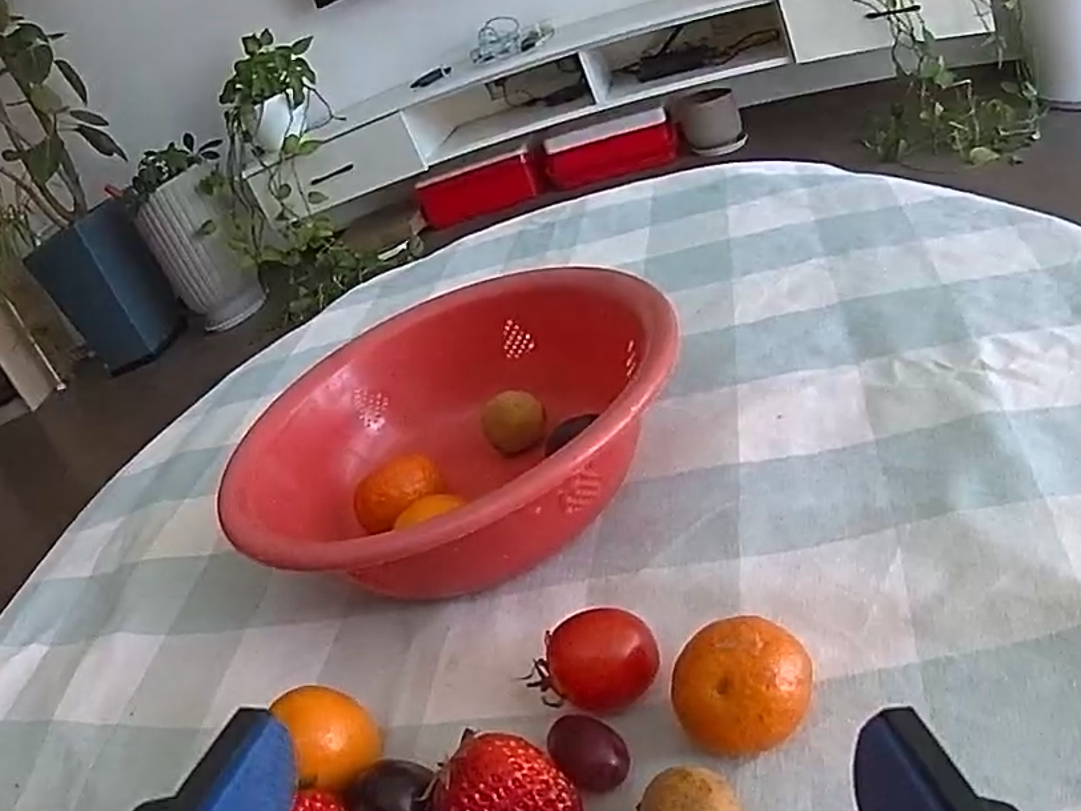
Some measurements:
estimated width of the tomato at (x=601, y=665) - 33 millimeters
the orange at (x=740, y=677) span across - 37 millimeters
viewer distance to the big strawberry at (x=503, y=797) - 201 millimeters
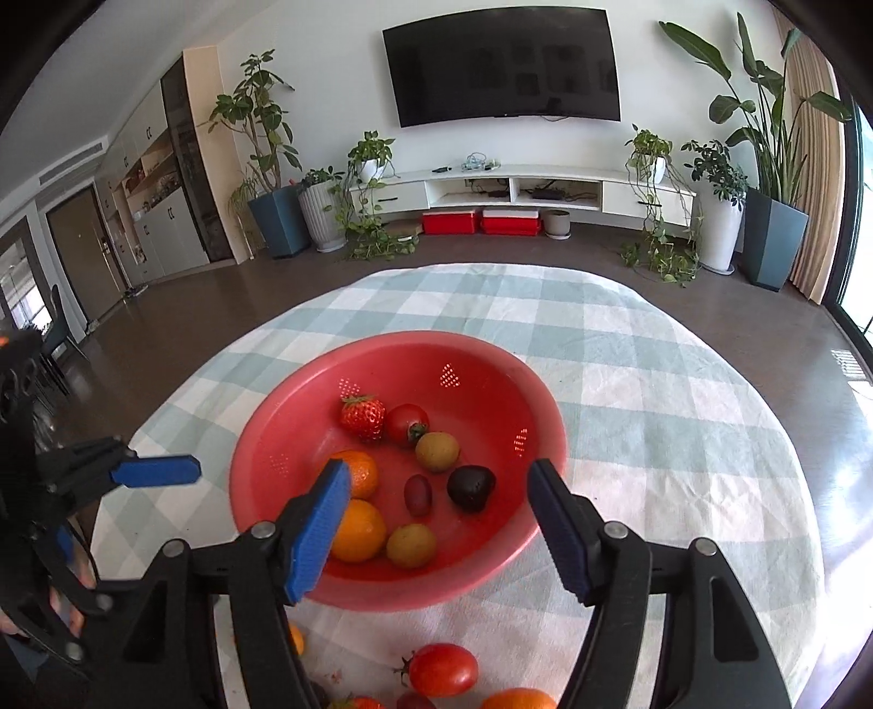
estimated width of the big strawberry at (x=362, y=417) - 31 millimeters
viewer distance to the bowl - 230 millimeters
